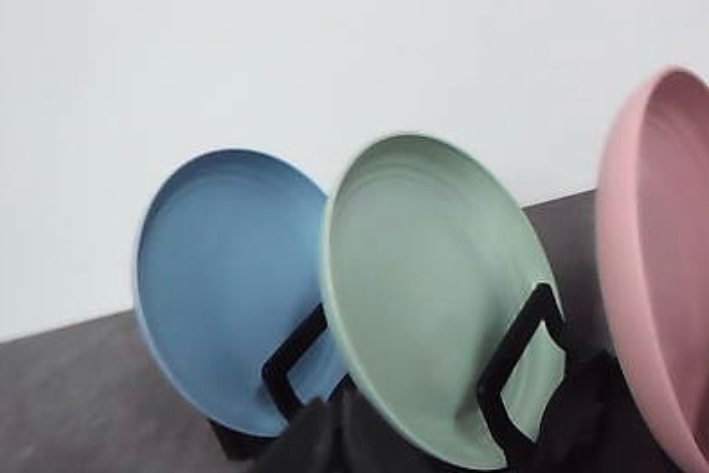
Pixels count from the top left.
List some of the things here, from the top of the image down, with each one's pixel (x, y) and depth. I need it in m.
1. blue plate: [227, 247], 0.568 m
2. green plate: [427, 259], 0.498 m

